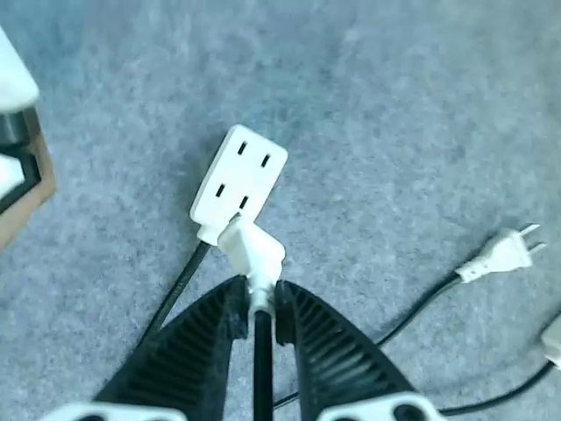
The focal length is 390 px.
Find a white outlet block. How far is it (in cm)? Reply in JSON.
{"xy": [241, 175], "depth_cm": 18.0}
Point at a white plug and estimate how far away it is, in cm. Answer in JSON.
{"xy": [255, 253], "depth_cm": 13.6}
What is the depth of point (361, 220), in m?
0.212
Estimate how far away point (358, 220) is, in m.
0.211
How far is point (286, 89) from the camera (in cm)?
20.2
